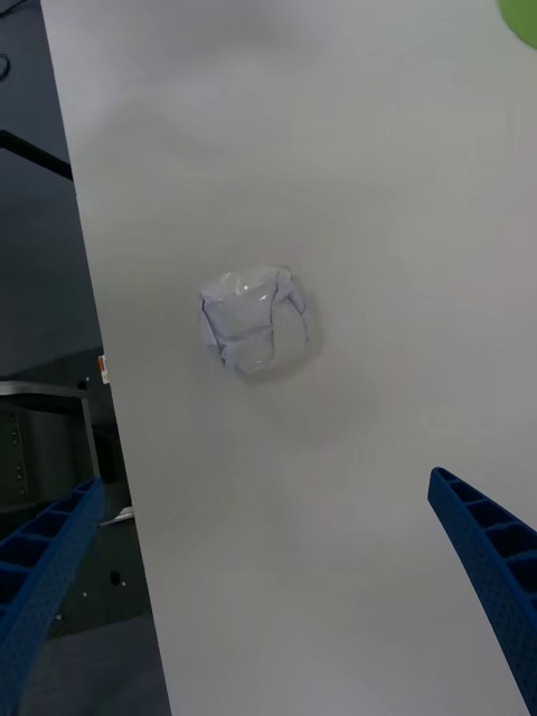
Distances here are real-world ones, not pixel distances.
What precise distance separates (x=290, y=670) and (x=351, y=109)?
42.7 centimetres

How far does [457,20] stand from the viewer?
0.376 m

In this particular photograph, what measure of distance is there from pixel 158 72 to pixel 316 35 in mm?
146

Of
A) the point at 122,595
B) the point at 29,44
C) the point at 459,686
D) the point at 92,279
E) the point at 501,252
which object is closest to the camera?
the point at 459,686

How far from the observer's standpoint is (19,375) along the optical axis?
1.106 m

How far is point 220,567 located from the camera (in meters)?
0.301

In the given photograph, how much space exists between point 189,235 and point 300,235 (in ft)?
0.295

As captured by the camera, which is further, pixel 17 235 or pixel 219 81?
pixel 17 235

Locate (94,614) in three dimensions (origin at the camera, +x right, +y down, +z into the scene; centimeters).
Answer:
(-35.2, 52.7, 90.3)

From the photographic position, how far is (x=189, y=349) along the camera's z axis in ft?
1.107

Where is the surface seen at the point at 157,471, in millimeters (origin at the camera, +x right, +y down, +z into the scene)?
(-78, 80, 320)

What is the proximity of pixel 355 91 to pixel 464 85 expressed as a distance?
90mm

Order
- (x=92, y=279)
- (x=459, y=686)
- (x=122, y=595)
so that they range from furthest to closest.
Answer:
(x=122, y=595)
(x=92, y=279)
(x=459, y=686)

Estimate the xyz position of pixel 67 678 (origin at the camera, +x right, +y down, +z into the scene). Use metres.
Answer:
(-0.454, 0.735, 1.006)

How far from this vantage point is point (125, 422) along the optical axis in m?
0.330

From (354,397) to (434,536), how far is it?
0.348 ft

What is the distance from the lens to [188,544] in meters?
0.307

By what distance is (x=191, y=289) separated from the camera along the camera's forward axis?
348mm

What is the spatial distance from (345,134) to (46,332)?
0.985 metres

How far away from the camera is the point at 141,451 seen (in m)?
0.324

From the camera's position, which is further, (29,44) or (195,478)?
(29,44)

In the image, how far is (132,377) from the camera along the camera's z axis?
0.337 meters

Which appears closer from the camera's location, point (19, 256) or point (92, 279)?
point (92, 279)
